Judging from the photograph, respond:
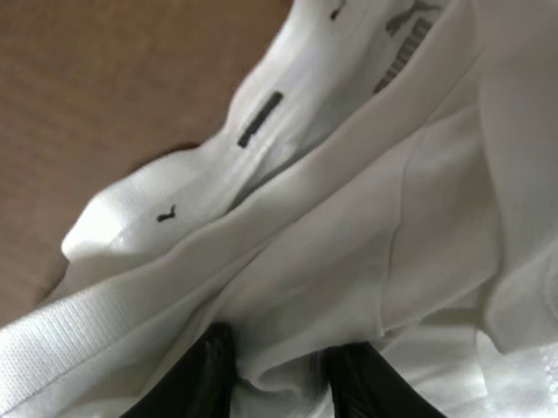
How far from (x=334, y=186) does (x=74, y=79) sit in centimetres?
6.8

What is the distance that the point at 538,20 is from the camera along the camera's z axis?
81 millimetres

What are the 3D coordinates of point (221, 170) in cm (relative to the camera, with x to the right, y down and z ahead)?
(-1.3, -0.9, 8.9)

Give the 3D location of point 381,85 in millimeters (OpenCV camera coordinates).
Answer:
(24, -29, 88)

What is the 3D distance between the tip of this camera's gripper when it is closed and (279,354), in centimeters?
0.6

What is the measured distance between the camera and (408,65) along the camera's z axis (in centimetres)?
8.7

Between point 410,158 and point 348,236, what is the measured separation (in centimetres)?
2.3

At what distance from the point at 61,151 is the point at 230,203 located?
44mm

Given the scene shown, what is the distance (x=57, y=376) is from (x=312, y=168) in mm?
82

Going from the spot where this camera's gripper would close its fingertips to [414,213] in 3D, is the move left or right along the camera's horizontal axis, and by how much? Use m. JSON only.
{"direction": "right", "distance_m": 0.032}

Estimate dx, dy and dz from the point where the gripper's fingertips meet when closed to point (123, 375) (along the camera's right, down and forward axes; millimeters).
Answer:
(-40, 9, 2)

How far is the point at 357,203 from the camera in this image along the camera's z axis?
88 mm

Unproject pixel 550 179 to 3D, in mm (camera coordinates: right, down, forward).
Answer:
(61, -7, 84)

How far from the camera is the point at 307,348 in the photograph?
0.09 meters

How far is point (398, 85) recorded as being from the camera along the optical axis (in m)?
0.09

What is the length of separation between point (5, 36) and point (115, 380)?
0.292ft

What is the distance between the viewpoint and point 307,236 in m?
0.09

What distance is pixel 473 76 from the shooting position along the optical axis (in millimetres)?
86

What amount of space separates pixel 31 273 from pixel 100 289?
22 mm

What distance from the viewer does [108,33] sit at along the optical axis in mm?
90

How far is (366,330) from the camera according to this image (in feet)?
0.29
